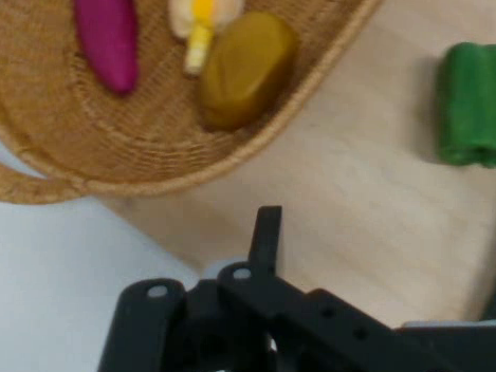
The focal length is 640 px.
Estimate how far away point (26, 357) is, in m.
0.474
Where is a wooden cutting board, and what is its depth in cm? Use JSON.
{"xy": [395, 229], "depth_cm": 46.4}
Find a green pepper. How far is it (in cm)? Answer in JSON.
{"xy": [489, 128], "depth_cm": 41.1}
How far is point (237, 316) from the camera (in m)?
0.130
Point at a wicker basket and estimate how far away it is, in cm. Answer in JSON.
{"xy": [96, 142], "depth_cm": 49.1}
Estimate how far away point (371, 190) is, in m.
0.472
